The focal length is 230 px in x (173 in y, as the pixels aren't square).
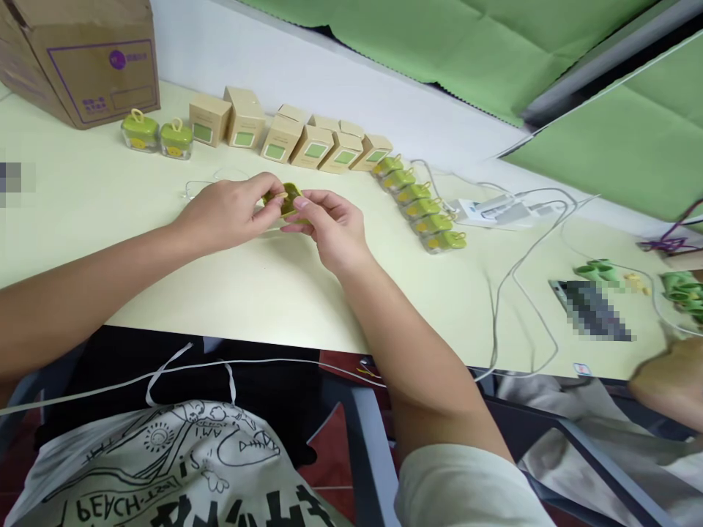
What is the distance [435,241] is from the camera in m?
0.504

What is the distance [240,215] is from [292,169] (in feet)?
0.913

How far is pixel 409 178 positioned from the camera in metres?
0.532

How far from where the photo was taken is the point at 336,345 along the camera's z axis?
1.034 ft

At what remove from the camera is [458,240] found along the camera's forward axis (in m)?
0.502

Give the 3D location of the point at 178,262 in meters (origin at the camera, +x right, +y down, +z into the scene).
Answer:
(-0.163, -0.002, 0.184)

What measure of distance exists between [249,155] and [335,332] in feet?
1.346

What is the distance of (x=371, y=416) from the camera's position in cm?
41.1

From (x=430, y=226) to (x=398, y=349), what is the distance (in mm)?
309

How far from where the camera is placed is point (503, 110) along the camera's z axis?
2.044 feet

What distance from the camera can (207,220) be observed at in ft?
0.612

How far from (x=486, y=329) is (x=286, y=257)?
0.381 meters

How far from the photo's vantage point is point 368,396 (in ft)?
1.457

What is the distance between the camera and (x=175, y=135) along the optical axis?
266mm

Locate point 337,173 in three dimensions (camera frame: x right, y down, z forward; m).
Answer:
(-0.033, -0.236, 0.487)

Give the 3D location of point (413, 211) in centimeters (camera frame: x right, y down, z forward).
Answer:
(10.2, -13.1, 51.8)
